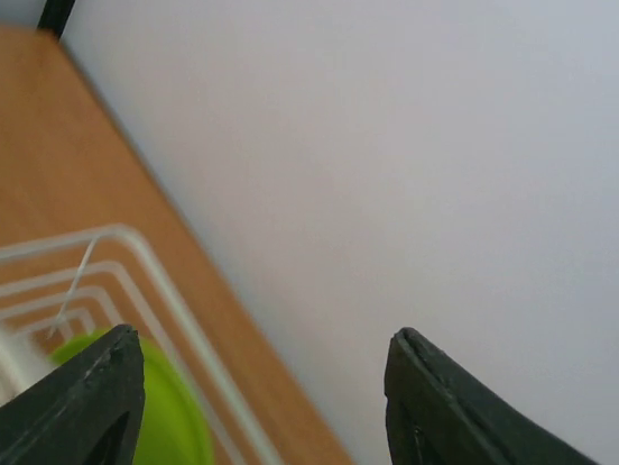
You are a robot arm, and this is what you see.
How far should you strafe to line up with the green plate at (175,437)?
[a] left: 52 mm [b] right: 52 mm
[a] left: 52 mm

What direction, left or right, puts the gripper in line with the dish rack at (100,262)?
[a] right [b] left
[b] left

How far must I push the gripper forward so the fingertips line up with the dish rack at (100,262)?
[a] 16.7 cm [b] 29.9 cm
[b] 29.9 cm

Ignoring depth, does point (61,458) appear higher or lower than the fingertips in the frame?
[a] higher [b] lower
[b] lower

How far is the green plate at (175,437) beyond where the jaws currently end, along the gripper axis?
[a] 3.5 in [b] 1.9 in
[a] 3.5 in

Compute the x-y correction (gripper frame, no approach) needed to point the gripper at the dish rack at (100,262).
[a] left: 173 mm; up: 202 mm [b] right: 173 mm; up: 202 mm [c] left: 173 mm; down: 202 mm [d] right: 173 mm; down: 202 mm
[c] left: 173 mm; down: 202 mm

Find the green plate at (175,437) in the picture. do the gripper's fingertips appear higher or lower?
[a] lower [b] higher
[b] higher

